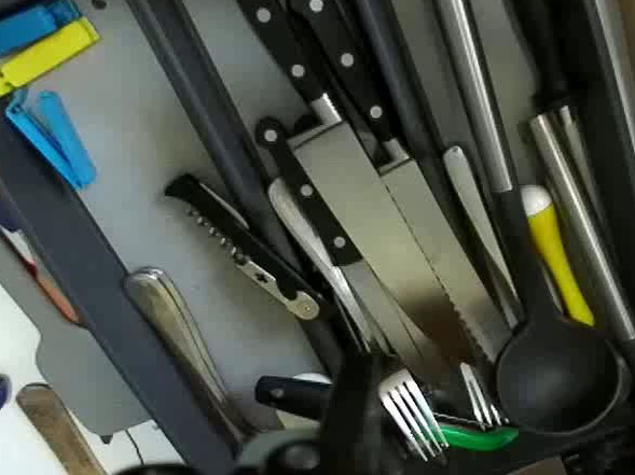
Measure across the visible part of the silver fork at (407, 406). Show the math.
True size ≈ 6.4 cm
Opposite edges: (389, 374), (434, 454)
Size in pixels = √((434 − 389)² + (454 − 374)²) = 92 px
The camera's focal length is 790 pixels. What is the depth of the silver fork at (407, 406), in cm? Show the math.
Depth = focal length × true size ÷ size in pixels = 790 × 6.4 ÷ 92 = 55.0 cm
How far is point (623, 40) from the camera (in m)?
0.452
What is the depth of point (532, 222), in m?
0.498
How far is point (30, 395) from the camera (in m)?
0.551
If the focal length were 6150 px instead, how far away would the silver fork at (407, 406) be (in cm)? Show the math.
Depth = focal length × true size ÷ size in pixels = 6150 × 6.4 ÷ 92 = 427.8 cm
